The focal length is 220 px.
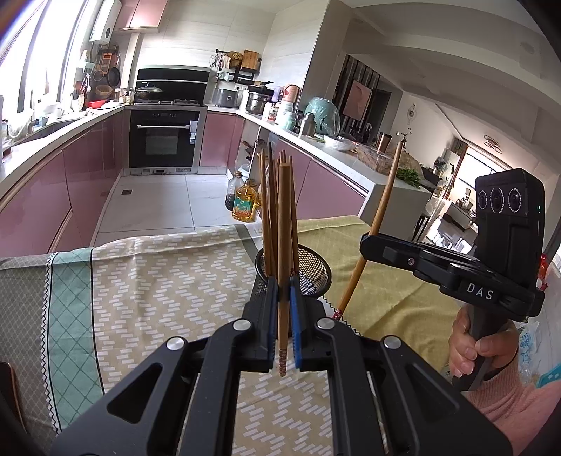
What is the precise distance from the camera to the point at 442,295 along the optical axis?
1.335 feet

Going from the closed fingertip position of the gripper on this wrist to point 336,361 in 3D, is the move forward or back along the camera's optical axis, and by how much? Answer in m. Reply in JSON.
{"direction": "back", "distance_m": 0.071}

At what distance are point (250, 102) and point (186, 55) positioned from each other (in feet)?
3.842

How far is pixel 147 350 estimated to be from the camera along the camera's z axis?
186 mm

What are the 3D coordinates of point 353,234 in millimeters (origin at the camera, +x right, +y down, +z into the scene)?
(184, 18, 538)

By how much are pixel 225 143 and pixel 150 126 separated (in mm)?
898

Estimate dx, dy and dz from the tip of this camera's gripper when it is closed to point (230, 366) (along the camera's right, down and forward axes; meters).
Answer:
(-0.016, 0.009, -0.073)

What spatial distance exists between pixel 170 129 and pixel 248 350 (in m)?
2.389

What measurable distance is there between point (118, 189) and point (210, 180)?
1.036 meters

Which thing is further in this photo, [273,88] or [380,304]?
[273,88]

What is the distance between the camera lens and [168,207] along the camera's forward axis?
168.0 centimetres

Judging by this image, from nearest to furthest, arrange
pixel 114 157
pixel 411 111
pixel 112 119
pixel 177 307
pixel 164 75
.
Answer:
pixel 177 307, pixel 112 119, pixel 114 157, pixel 164 75, pixel 411 111

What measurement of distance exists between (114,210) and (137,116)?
3.235 feet

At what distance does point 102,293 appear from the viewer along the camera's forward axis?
0.214m

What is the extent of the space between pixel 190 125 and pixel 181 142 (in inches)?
8.58

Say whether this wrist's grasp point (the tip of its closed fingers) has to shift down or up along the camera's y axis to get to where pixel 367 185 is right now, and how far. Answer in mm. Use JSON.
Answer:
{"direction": "up", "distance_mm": 195}

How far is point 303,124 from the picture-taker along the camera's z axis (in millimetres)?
1339

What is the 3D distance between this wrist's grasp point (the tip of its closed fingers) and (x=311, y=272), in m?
0.145

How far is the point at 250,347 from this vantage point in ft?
0.232

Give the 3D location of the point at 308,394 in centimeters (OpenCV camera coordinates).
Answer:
(3.1, 19.7, 19.7)

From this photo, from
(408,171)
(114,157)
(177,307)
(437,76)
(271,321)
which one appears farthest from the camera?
(437,76)

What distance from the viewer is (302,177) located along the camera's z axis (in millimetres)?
1167

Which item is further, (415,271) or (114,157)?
(114,157)

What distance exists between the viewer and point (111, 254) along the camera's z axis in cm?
25.9

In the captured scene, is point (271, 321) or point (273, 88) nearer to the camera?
point (271, 321)

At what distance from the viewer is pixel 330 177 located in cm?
96.7

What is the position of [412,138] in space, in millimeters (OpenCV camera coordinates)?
(3175, -2168, 4231)
